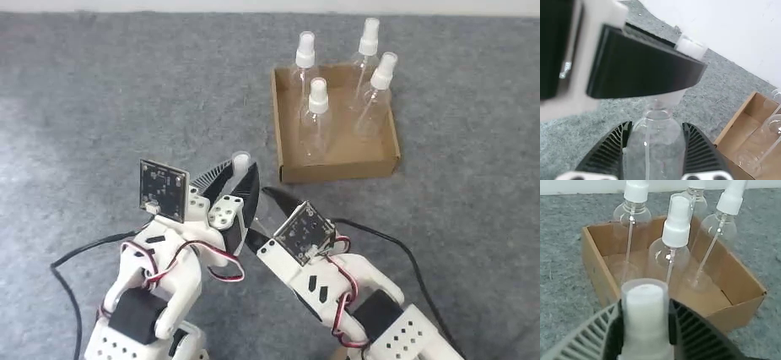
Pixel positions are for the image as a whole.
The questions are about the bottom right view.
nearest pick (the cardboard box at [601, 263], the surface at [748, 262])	cardboard box at [601, 263]
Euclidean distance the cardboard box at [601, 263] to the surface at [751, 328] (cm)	18.0
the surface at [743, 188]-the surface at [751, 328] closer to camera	surface at [743, 188]
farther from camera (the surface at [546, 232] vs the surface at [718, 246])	surface at [546, 232]
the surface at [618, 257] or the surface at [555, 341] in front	surface at [555, 341]
